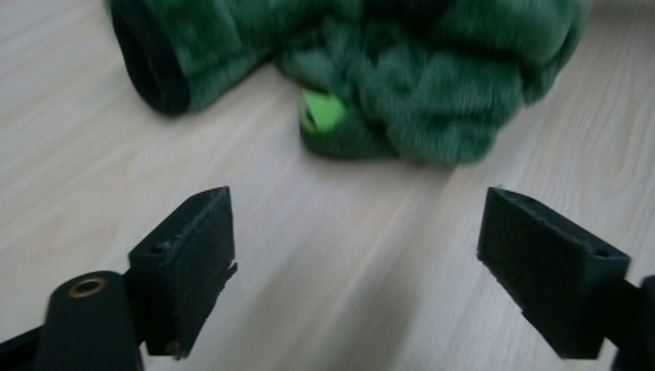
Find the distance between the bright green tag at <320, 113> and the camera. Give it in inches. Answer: 5.6 in
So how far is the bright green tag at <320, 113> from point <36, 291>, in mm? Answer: 126 mm
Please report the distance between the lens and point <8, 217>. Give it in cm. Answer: 13.4 cm
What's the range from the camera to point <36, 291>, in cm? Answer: 12.2 cm
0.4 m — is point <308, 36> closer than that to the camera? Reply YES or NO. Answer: YES
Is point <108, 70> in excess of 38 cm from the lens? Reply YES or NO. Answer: NO
